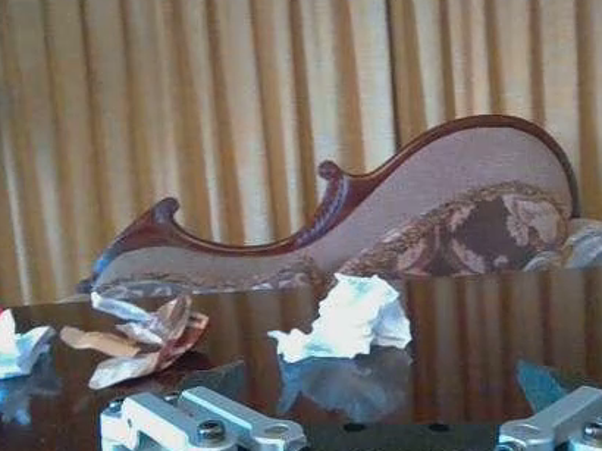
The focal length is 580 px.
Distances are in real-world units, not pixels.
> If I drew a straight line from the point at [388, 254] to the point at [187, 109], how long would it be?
1.25m
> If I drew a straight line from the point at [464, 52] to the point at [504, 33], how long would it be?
0.18m
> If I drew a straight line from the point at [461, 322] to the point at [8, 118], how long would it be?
2.56m
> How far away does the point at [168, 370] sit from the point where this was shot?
0.48m
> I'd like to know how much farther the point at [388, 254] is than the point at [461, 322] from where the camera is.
1.12m
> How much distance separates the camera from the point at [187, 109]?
2.48m
